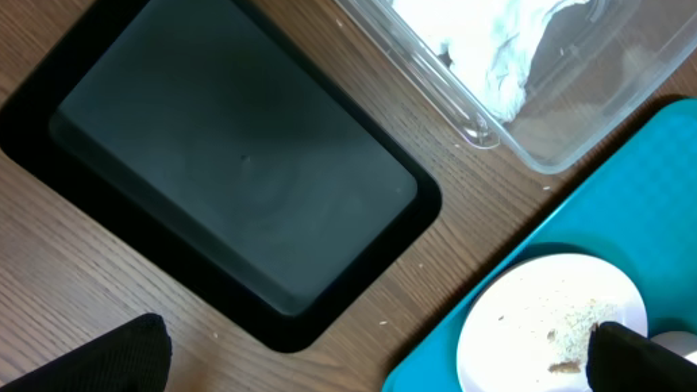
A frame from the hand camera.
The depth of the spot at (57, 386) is 0.068 m.
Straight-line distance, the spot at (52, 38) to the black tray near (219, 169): 0.144 m.
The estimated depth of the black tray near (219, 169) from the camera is 0.355 m.
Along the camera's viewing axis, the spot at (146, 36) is 0.325 m out.
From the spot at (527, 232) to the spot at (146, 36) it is 0.348 m.
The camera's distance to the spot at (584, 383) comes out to 0.424 m.
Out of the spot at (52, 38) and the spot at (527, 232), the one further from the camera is the spot at (527, 232).
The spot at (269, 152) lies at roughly 0.353 m from the camera.
